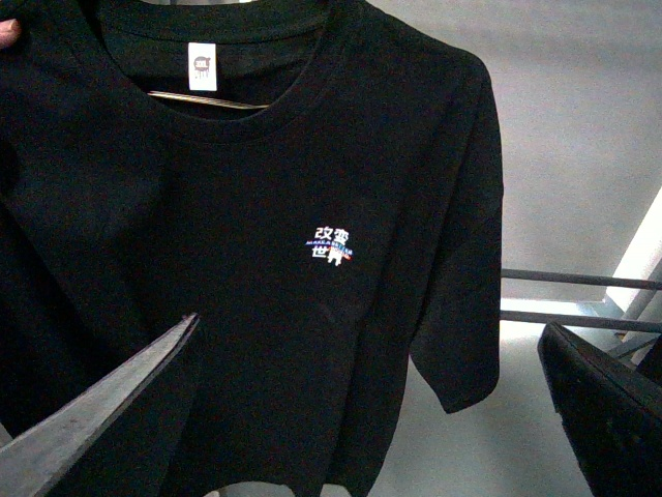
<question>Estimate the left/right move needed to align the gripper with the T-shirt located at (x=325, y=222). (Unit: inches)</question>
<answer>Left: 0.6 inches</answer>
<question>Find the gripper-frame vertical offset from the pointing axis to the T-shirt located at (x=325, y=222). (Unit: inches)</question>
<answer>Down: 2.9 inches</answer>
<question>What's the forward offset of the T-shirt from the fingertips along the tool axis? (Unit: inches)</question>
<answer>About 8.5 inches</answer>
